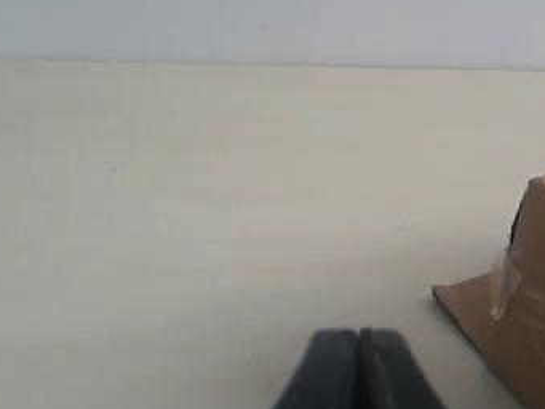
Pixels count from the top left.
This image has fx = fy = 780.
1. How far is the surface at (278, 59) from where the picture was taken, in cm?
69 cm
2. Tell me whether the surface at (430, 79) is closer to the camera than the surface at (336, 160).
no
3. From the camera, how far is the surface at (275, 313), in cm?
41 cm
4. Depth estimate for the surface at (405, 313), please. Use cm.
41 cm
5. How far back from the lens is the surface at (483, 258), in cm?
45 cm
6. Depth reading at the surface at (323, 248), in cm?
46 cm
7. So how far is the surface at (405, 313) from the surface at (323, 248), in cm?
7 cm
